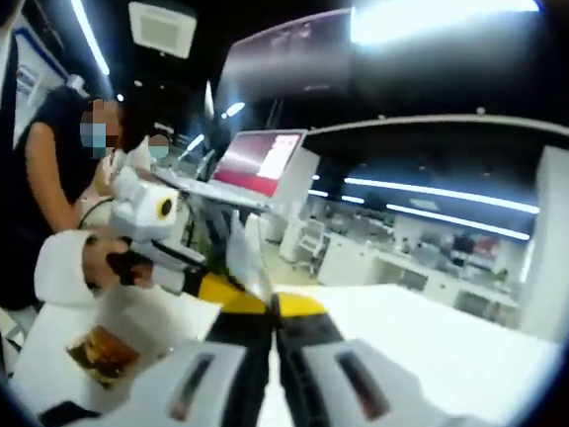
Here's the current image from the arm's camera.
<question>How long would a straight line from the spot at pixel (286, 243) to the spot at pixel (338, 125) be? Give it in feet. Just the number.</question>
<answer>7.8</answer>
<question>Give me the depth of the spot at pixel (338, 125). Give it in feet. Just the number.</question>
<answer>11.3</answer>
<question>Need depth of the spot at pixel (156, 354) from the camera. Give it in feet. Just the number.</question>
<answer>0.5</answer>
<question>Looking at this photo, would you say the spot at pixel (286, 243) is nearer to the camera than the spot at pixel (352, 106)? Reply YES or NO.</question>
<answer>NO</answer>
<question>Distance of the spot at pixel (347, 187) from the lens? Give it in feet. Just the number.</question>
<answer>17.3</answer>
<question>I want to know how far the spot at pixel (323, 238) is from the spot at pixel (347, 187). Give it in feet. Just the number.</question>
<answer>8.2</answer>
